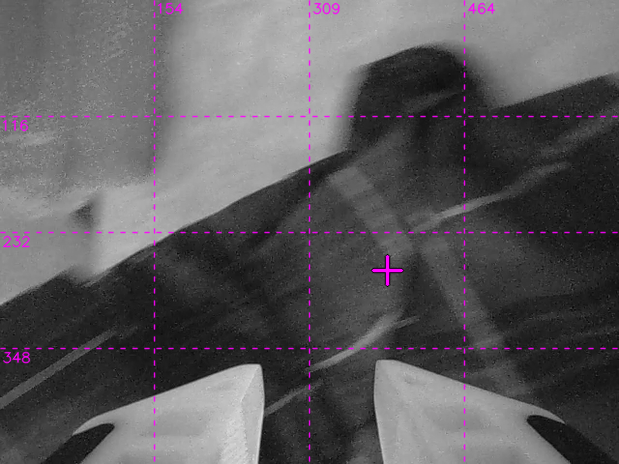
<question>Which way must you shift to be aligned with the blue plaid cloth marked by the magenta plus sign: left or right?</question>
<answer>right</answer>
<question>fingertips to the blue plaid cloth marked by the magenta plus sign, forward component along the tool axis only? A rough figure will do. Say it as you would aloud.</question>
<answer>eighty-two millimetres</answer>
